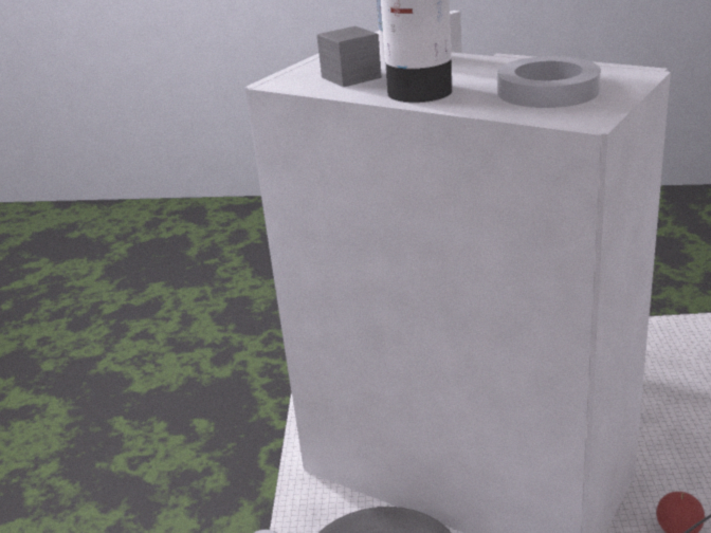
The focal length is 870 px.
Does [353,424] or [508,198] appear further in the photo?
[353,424]

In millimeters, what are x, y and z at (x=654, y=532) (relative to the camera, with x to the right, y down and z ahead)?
(418, 372, 1204)

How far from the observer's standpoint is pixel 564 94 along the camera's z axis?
0.93m

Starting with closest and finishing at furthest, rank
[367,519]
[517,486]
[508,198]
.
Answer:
[508,198], [517,486], [367,519]

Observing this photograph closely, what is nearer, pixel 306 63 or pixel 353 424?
pixel 306 63

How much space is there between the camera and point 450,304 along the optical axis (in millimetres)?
1061

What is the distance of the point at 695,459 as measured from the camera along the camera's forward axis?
1322 millimetres

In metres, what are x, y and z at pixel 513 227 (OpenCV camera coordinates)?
(0.175, -0.043, 0.960)

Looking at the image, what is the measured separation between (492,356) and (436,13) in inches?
16.16

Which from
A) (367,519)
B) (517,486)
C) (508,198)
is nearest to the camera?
(508,198)

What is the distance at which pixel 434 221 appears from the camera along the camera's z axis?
1.02 m

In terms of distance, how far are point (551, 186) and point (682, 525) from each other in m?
0.55

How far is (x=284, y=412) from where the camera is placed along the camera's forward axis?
2.74m

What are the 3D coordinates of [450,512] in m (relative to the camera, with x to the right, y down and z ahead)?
(0.134, 0.349, 1.236)

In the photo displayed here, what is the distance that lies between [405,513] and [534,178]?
0.58 metres

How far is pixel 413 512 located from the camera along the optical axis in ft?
4.13

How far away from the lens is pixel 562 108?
93.1 centimetres

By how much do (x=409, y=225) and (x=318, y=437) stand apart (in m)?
0.43

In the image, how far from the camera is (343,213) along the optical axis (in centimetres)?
109.1

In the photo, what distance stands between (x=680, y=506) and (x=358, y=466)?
18.06 inches

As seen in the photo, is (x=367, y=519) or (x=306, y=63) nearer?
(x=306, y=63)

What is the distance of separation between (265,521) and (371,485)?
112.2cm

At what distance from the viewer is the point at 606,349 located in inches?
39.99
